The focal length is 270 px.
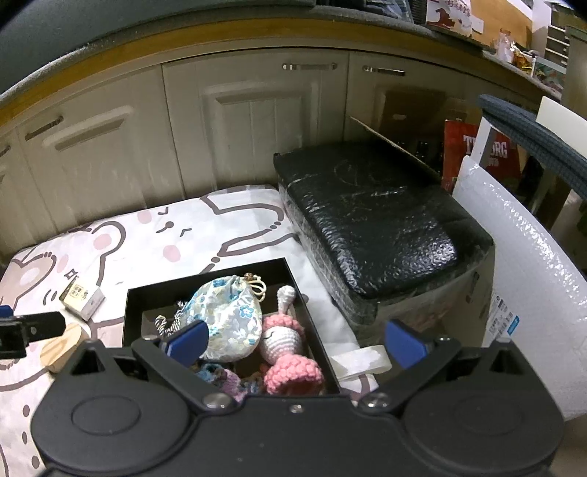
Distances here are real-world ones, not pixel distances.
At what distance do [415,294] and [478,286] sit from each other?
0.588 feet

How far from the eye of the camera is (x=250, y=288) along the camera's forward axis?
292 millimetres

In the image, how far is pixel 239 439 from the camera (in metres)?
0.044

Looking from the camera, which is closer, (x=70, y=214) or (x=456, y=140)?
(x=456, y=140)

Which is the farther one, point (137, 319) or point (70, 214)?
point (70, 214)

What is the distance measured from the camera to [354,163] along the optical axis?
468 millimetres

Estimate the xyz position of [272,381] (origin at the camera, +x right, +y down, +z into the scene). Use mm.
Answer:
(-24, 113, 222)

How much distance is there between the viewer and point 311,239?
1.265 feet

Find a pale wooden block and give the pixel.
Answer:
[61, 347]

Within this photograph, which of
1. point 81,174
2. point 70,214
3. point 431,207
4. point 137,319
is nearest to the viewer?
point 137,319

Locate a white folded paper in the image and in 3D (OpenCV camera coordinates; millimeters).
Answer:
[361, 361], at (75, 129, 304)

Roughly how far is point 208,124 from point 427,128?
52.0 centimetres

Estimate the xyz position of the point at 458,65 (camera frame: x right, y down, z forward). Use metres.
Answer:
(0.390, -0.463, 0.463)

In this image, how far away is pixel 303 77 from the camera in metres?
0.445

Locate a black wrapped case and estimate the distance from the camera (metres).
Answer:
(374,217), 0.368 metres

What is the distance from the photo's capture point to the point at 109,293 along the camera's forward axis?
1.164 ft

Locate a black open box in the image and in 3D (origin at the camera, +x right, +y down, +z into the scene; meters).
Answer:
[134, 304], at (-0.201, 0.062, 0.284)

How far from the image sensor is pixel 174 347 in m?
0.094

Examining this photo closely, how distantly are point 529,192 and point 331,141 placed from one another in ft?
1.831

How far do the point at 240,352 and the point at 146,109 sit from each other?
0.449 metres

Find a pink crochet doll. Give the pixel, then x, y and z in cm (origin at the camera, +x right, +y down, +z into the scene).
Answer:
(286, 341), at (-1.3, 8.8, 26.5)

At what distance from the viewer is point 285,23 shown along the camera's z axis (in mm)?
337

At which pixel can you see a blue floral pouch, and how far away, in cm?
(228,312), 26.2 cm
